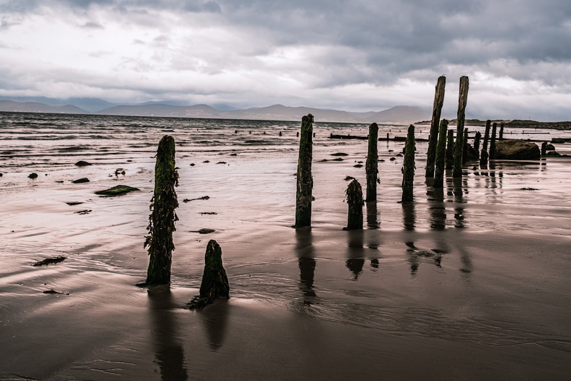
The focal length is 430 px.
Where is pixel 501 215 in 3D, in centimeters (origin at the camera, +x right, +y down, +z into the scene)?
(564, 66, 1122)

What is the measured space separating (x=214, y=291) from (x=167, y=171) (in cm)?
190

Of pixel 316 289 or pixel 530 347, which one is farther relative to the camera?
pixel 316 289

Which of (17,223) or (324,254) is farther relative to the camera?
(17,223)

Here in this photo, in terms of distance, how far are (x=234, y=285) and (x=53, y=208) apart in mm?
8363

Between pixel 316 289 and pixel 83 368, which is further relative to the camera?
pixel 316 289

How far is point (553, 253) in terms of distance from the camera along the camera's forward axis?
310 inches

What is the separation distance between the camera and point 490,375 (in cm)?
416

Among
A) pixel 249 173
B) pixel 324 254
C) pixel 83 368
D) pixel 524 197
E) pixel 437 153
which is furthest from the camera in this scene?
pixel 249 173

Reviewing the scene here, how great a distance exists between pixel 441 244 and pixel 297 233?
10.0 feet

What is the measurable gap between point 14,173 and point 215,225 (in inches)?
602

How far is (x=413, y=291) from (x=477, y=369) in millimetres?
2035

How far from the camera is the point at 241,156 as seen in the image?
111ft

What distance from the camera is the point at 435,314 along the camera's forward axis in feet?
18.0

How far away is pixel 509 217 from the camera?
10898 millimetres

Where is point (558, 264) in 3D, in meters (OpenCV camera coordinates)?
(4.63, 1.25, 7.29)

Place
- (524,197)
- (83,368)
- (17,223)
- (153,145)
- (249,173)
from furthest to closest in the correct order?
(153,145), (249,173), (524,197), (17,223), (83,368)

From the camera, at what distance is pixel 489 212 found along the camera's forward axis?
11719 millimetres

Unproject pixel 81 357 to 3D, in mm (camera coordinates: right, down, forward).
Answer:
(-2122, 1738, 4484)

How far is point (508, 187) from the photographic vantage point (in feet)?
53.5

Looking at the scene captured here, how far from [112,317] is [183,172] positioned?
17.7 metres

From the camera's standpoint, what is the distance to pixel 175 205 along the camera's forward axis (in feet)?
21.2

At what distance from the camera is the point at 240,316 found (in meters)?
5.49
